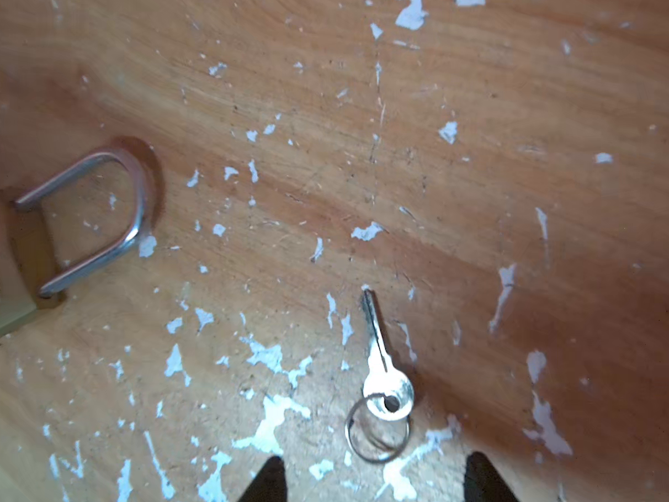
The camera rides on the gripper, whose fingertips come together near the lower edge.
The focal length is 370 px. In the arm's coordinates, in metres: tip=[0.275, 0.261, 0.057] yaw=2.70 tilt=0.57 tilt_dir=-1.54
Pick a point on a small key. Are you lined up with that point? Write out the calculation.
Small key: at (387, 381)
Going straight down, the gripper lands at: (405, 415)
Offset right in the image ≈ -0.006 m
Offset up in the image ≈ 0.010 m
Image right, in the arm's axes = (cos(yaw), sin(yaw)) = (cos(2.70), sin(2.70)) = (-0.904, 0.427)
Image up, in the arm's axes = (-sin(yaw), cos(yaw)) = (-0.427, -0.904)
Move = offset right × image right + offset up × image up = -0.006 × (-0.904, 0.427) + 0.010 × (-0.427, -0.904) = (0.001, -0.012) m
Target = tip + move = (0.275, 0.261) + (0.001, -0.012) = (0.276, 0.249) m
Length of the move = √(0.001² + (-0.012)²) = 0.012 m
Lined up (within 0.02 m)? 0.012 < 0.02, so yes
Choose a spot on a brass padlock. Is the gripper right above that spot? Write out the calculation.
Brass padlock: at (4, 278)
Going straight down, the gripper lands at: (405, 415)
Offset right in the image ≈ -0.179 m
Offset up in the image ≈ 0.046 m
Image right, in the arm's axes = (cos(yaw), sin(yaw)) = (cos(2.70), sin(2.70)) = (-0.904, 0.427)
Image up, in the arm's axes = (-sin(yaw), cos(yaw)) = (-0.427, -0.904)
Move = offset right × image right + offset up × image up = -0.179 × (-0.904, 0.427) + 0.046 × (-0.427, -0.904) = (0.142, -0.118) m
Target = tip + move = (0.275, 0.261) + (0.142, -0.118) = (0.417, 0.143) m
Length of the move = √(0.142² + (-0.118)²) = 0.185 m
Lined up (within 0.02 m)? 0.185 ≥ 0.02, so no
